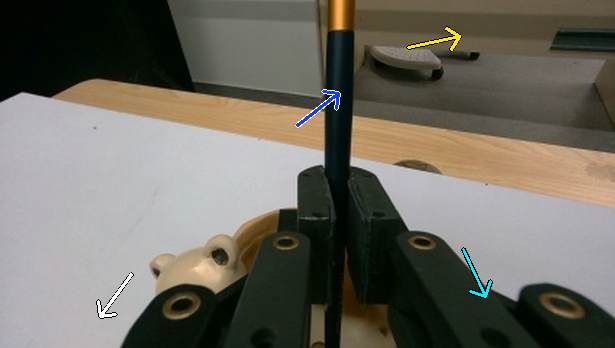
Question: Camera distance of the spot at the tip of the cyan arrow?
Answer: About 5.5 centimetres

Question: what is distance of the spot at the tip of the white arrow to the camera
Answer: About 18.6 centimetres

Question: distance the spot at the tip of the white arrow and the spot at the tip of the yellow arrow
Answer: About 135.6 centimetres

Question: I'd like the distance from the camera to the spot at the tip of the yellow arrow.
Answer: About 118.2 centimetres

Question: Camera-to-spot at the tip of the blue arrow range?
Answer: About 9.0 centimetres

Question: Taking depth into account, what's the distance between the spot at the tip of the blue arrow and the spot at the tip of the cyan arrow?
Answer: About 6.1 centimetres

